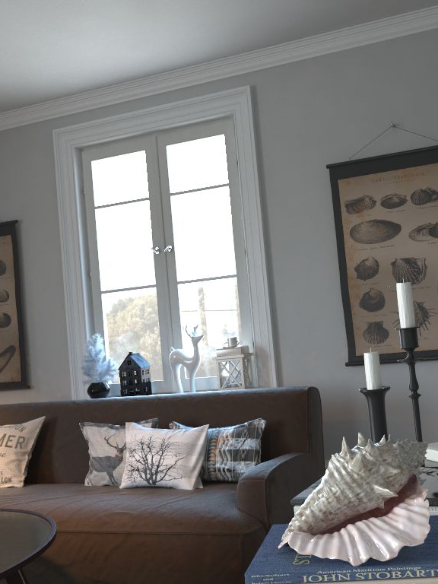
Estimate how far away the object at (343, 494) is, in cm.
85.1
